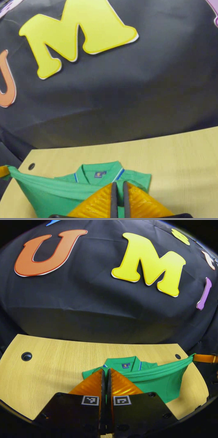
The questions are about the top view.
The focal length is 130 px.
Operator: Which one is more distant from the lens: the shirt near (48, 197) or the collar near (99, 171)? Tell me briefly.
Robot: The collar, I'd say.
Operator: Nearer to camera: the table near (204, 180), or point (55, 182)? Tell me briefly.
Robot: The closer one is point (55, 182).
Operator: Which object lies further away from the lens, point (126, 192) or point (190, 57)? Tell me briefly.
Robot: Point (190, 57), I'd say.
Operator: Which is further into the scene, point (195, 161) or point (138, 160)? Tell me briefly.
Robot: Point (138, 160) is more distant.
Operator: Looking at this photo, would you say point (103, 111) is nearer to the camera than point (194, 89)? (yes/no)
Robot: No
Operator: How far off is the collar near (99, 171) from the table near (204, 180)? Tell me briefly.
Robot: They're about 12.3 inches apart.
